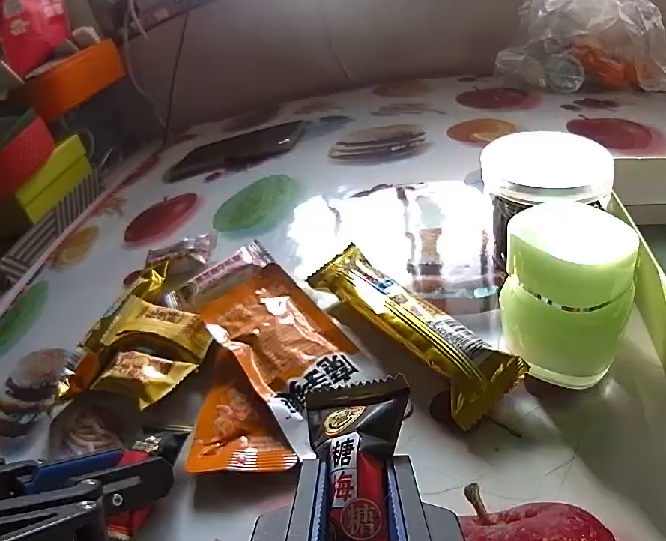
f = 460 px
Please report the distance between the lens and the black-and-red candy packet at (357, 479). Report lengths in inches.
4.0
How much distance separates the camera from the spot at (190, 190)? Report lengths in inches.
18.7
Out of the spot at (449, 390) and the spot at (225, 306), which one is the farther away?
spot at (225, 306)
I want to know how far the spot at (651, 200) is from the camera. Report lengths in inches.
9.8
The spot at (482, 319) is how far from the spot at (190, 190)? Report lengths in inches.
14.2
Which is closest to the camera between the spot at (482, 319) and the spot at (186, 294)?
spot at (482, 319)
